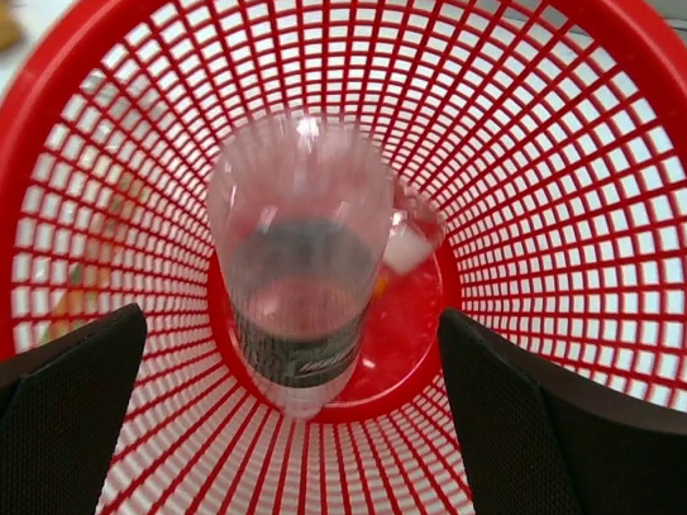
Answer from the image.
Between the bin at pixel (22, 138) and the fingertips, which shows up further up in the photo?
the bin at pixel (22, 138)

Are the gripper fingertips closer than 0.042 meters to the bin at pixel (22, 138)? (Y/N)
N

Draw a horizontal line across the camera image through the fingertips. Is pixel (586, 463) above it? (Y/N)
N

